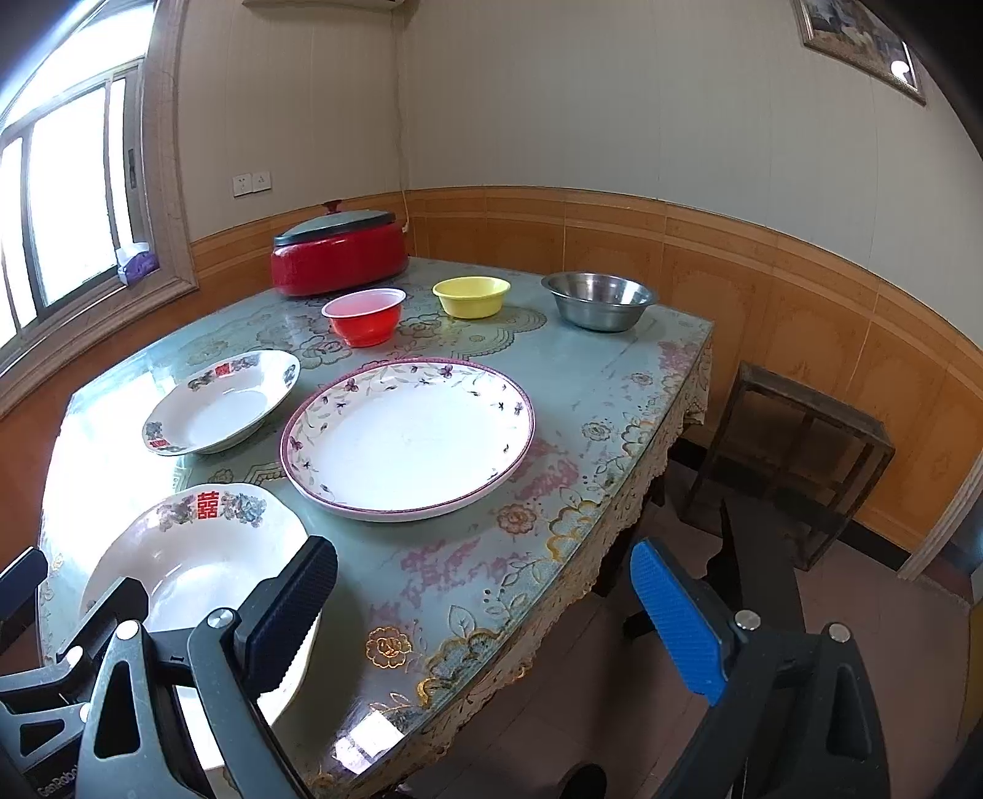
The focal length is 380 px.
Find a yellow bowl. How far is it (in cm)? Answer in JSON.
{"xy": [466, 298], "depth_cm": 50.8}
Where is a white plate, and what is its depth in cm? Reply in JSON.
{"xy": [400, 439], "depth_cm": 31.8}
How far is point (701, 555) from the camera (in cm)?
108.7
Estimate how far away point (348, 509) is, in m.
0.222
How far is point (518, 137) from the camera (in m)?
1.182
